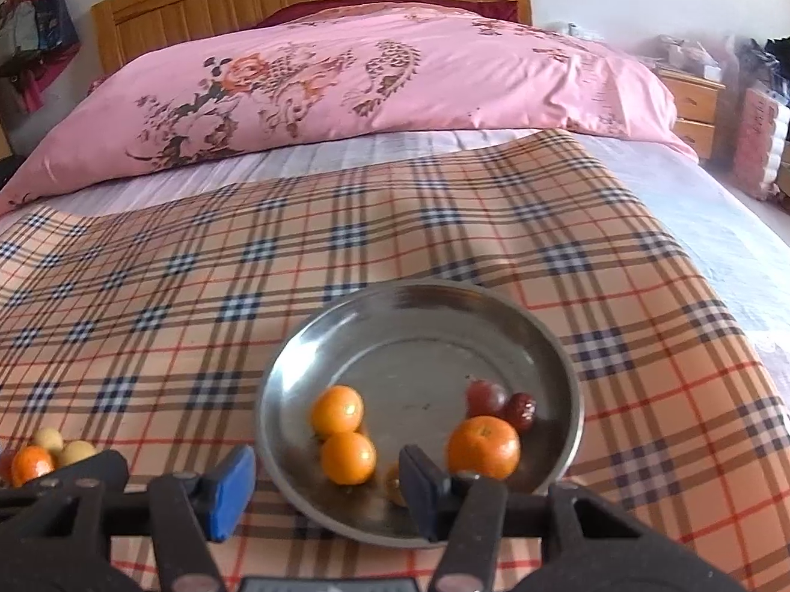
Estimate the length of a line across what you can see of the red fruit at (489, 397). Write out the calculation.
True size ≈ 2.6 cm
Endpoints: (466, 398), (507, 397)
Size in pixels = sqrt((507 - 466)^2 + (398 - 397)^2) = 41 px
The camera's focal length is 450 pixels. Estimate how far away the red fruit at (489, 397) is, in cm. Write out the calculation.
Distance = focal length * true size / size in pixels = 450 * 2.6 / 41 = 28.5 cm
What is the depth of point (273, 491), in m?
0.27
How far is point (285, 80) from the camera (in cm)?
74.0
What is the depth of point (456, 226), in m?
0.42
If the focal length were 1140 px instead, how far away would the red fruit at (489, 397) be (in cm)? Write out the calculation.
Distance = focal length * true size / size in pixels = 1140 * 2.6 / 41 = 72.3 cm
